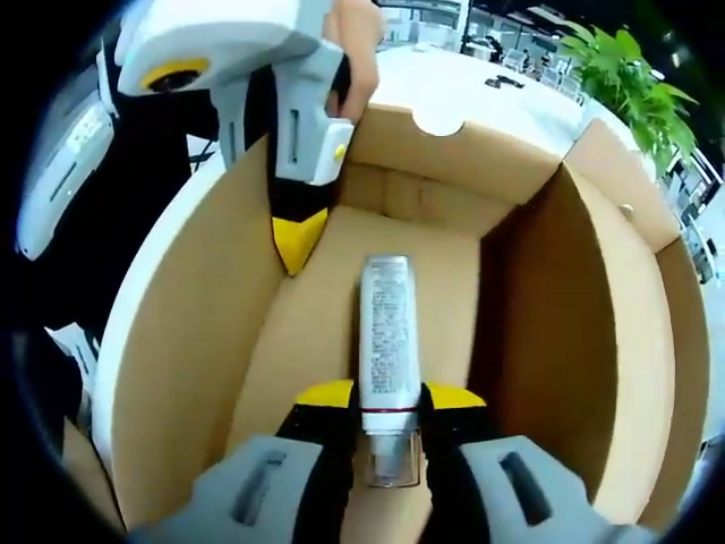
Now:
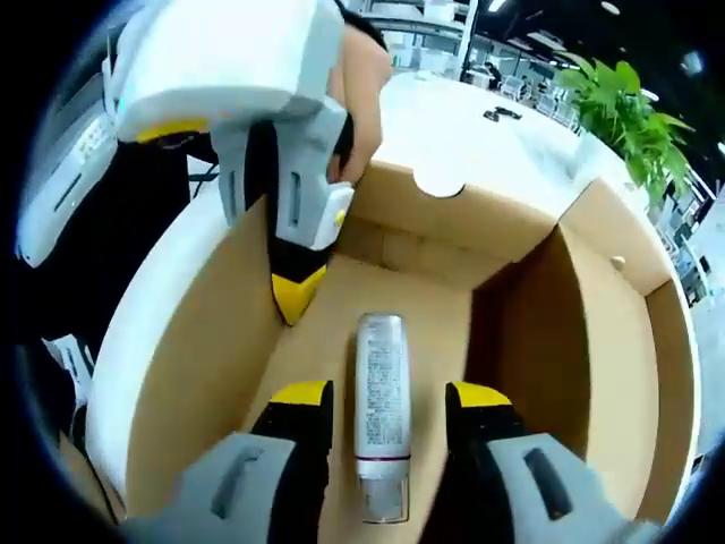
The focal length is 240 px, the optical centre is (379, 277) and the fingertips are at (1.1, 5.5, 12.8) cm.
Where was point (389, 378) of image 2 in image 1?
[395, 319]
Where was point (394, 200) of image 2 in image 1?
[394, 140]
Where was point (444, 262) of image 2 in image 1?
[449, 207]
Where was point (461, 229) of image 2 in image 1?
[464, 170]
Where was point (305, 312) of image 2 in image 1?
[307, 262]
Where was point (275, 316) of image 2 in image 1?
[276, 265]
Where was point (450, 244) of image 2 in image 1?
[453, 187]
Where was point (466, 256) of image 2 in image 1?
[470, 200]
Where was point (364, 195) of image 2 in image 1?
[364, 137]
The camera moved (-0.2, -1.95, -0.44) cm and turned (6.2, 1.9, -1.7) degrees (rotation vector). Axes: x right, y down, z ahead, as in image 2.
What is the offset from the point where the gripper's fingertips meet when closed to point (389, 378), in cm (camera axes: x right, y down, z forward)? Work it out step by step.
Same point in image 1: (395, 319)
Lens distortion: too large to triangulate
Estimated depth ≈ 11.4 cm
Right of the camera ≈ 0.5 cm
Down from the camera ≈ 5.2 cm
Offset = (right, down, depth) − fingertips = (0.5, 5.2, 11.4) − (1.1, 5.5, 12.8) = (-0.6, -0.3, -1.4) cm
Between the fingers? yes
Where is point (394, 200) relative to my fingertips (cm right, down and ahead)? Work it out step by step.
Same point in image 1: (394, 140)
Lens distortion: too large to triangulate
Estimated depth ≈ 13.5 cm
Right of the camera ≈ 0.9 cm
Down from the camera ≈ -4.5 cm
Offset = (right, down, depth) − fingertips = (0.9, -4.5, 13.5) − (1.1, 5.5, 12.8) = (-0.2, -10.0, 0.7) cm
Between the fingers? no
